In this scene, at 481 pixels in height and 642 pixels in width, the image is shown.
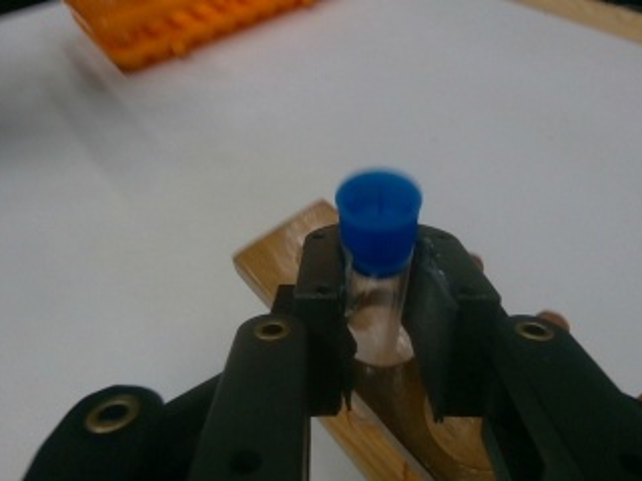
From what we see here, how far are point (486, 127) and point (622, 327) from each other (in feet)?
0.50

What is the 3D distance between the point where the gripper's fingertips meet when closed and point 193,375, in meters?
0.12

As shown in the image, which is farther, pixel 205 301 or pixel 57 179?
pixel 57 179

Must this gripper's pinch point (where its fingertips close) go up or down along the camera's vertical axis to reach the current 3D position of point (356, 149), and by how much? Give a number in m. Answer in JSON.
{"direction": "up", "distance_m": 0.066}

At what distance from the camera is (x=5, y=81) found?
380 mm

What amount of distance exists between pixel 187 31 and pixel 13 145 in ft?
0.53

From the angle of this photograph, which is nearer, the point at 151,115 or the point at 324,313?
the point at 324,313

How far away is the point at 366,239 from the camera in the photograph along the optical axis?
7.8 centimetres

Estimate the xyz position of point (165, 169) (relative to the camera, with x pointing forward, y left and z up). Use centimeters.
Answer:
(28.8, 10.1, 4.7)

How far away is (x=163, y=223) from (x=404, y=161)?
0.15 m

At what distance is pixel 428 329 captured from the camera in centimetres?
8.2

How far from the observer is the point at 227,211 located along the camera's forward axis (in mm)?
259

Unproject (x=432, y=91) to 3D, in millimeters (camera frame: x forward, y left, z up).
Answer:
(318, -82, 110)

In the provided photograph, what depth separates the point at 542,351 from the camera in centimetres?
6.4

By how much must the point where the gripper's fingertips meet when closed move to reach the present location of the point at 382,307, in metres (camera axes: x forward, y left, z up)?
(-0.027, 0.000, -0.007)

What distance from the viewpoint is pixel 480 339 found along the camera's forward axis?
0.239 feet

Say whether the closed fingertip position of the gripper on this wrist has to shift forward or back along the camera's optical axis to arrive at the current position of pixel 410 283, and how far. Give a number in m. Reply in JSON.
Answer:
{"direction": "back", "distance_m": 0.023}

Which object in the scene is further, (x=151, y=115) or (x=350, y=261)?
(x=151, y=115)

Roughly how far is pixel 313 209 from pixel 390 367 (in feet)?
0.19

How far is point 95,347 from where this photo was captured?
210mm

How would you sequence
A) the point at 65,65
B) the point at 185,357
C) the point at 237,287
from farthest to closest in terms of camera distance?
1. the point at 65,65
2. the point at 237,287
3. the point at 185,357

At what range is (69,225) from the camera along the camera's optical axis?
26.3cm

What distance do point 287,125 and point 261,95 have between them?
46mm

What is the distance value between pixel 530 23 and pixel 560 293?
27.9 centimetres

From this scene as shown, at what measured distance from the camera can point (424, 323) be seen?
84mm

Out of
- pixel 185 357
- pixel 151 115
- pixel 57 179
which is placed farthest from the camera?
pixel 151 115

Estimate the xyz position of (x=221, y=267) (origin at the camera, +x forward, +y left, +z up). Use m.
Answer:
(0.233, 0.052, -0.014)
